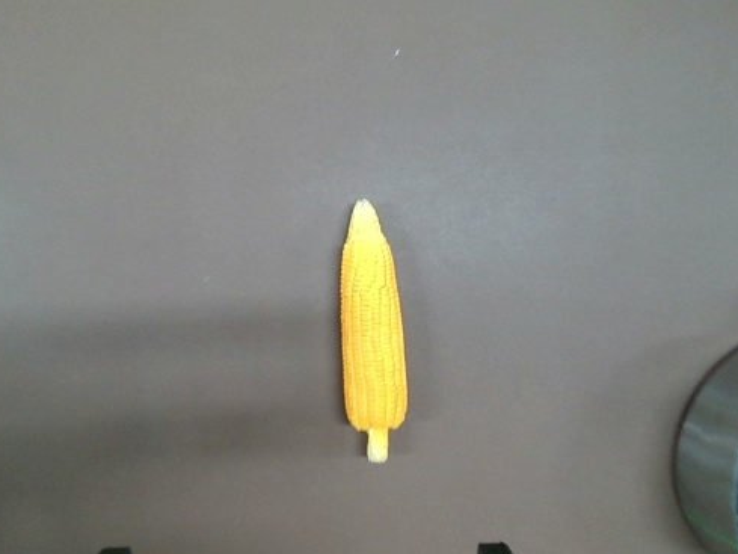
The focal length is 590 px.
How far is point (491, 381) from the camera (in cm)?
49.0
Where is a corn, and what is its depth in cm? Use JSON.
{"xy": [375, 355], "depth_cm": 44.3}
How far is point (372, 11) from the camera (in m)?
0.449
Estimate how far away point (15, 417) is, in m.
0.492
